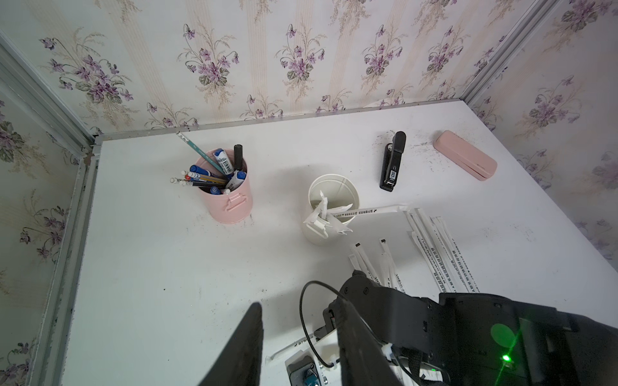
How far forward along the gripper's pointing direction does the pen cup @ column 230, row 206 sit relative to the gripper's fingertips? 10.6 inches in the pointing direction.
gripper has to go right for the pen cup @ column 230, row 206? no
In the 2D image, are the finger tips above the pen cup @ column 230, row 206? No.
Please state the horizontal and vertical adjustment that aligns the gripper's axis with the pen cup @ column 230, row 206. Shift 5.2 inches to the left and 4.4 inches down.
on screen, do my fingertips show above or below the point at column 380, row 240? In the frame, the fingertips are below the point at column 380, row 240.
